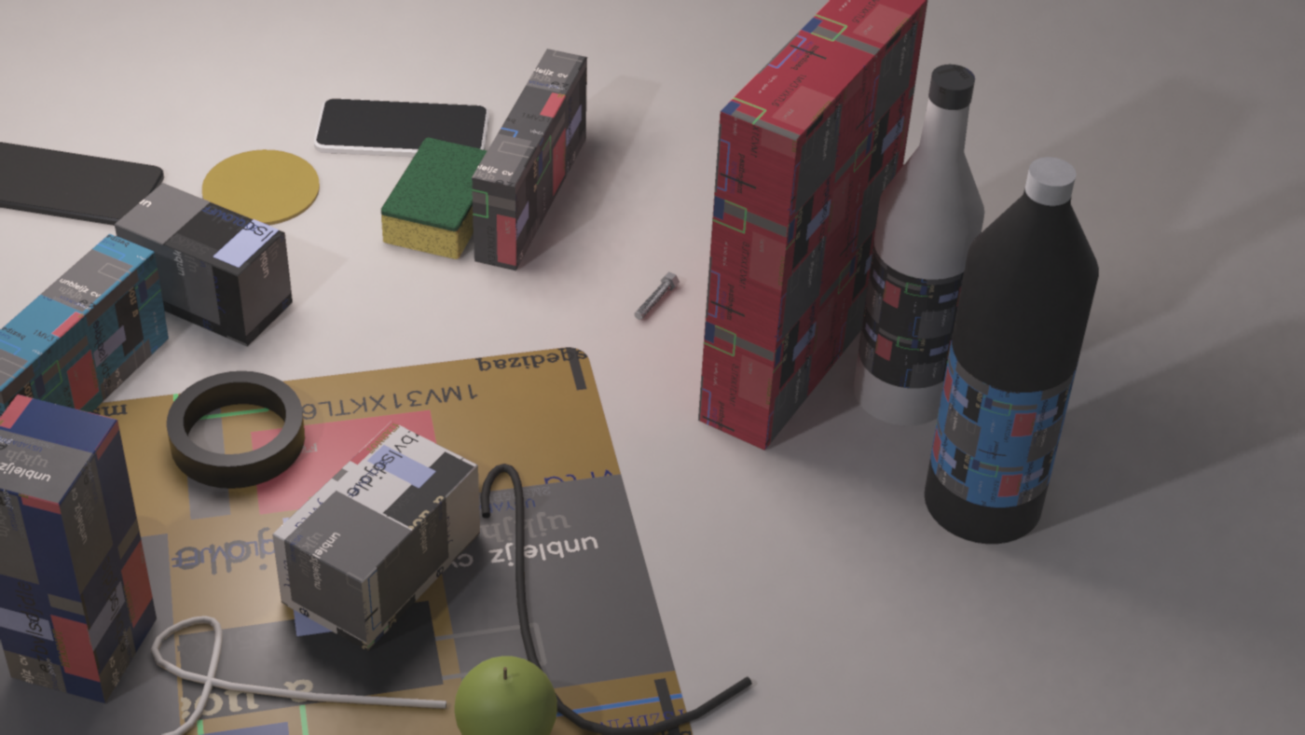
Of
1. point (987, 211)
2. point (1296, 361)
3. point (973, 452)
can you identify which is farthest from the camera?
point (987, 211)

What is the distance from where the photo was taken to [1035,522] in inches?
61.27

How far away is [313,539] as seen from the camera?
1431mm

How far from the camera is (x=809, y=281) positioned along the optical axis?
1.54 metres

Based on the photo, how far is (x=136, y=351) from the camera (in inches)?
64.41

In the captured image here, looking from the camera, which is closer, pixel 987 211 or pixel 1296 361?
pixel 1296 361

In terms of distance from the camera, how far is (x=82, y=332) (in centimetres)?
156.1

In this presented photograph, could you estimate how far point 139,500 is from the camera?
5.081 ft

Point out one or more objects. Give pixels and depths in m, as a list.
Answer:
- bolt (657, 294): 1.718 m

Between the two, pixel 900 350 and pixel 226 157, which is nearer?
pixel 900 350

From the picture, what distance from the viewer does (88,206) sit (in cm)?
177.3

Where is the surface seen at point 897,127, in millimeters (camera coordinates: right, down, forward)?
(182, -179, 1582)

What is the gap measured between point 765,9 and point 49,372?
811 mm

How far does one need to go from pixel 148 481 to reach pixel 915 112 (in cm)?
77.5

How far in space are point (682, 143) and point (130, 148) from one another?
18.98 inches

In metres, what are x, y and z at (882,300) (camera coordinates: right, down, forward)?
(0.169, -0.049, 1.563)

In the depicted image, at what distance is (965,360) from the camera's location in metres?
1.45

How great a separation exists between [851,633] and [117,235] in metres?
0.65
